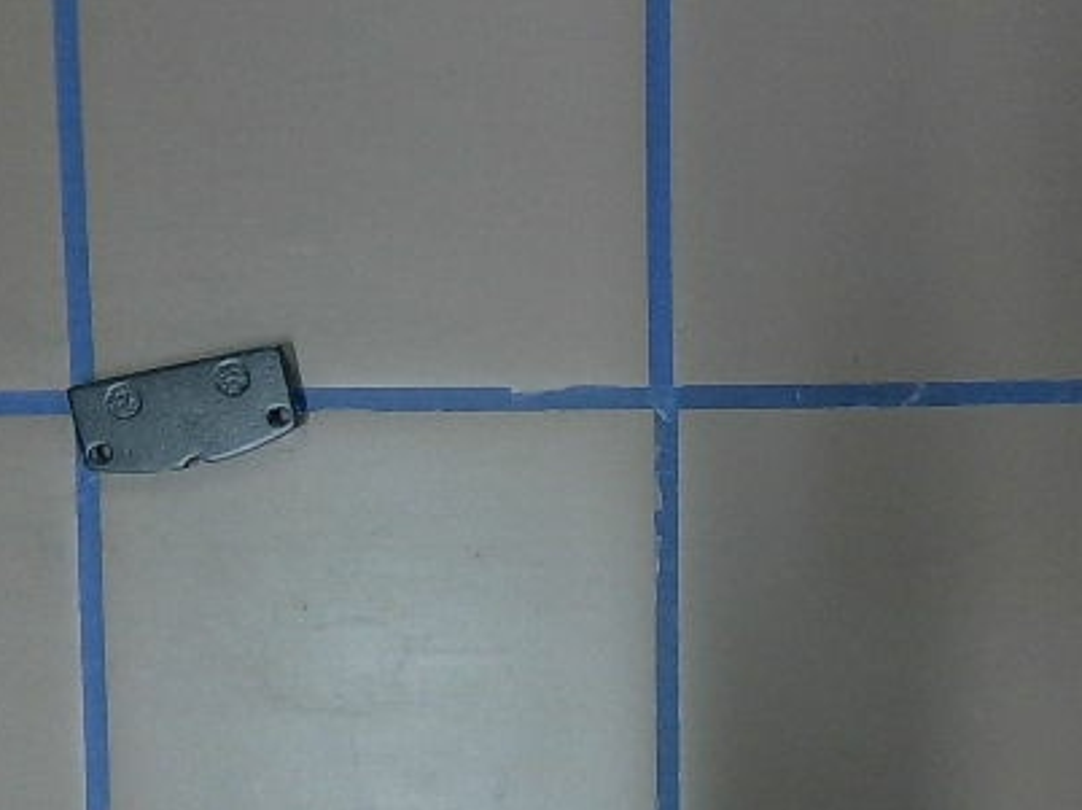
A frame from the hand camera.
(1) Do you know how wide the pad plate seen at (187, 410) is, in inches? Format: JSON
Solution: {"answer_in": 1.6}
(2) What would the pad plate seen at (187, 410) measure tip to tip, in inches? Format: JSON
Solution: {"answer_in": 3.7}
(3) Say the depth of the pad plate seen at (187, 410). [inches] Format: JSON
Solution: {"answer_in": 20.0}
